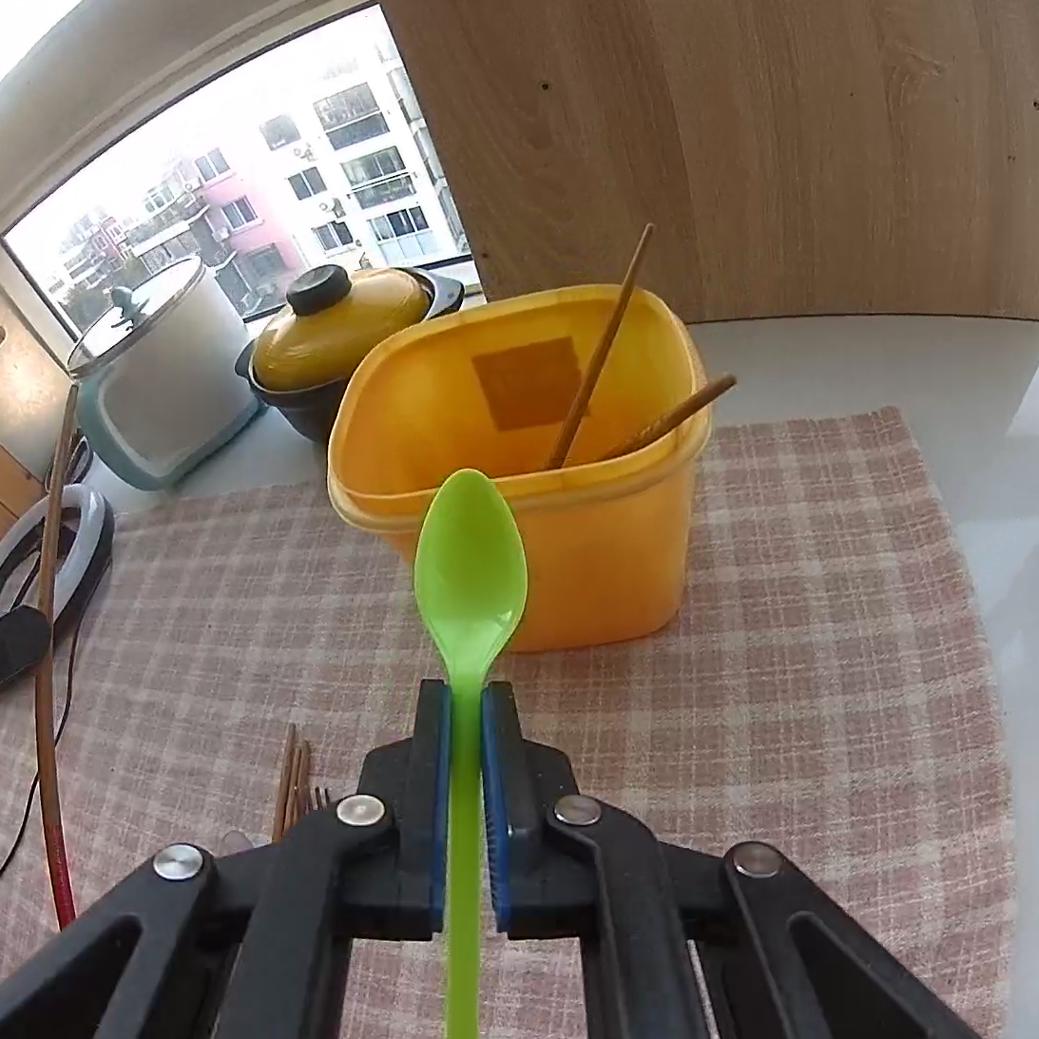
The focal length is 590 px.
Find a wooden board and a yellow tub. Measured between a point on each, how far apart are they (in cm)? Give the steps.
Wooden board: pixel (605, 111), depth ≈ 31.1 cm
Yellow tub: pixel (478, 386), depth ≈ 28.5 cm
Offset across the image ≈ 23.5 cm
Depth offset = 31.1 − 28.5 = 2.6 cm
Total distance = √(offset across the image² + depth offset²) = √(23.5² + 2.6²) = 23.6 cm
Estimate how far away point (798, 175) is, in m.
0.306
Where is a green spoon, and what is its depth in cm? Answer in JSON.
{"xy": [468, 566], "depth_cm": 12.9}
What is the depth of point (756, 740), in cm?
23.6
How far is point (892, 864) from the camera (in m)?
0.174
